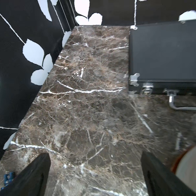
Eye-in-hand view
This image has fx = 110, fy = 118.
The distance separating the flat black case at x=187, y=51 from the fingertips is 328 millimeters.
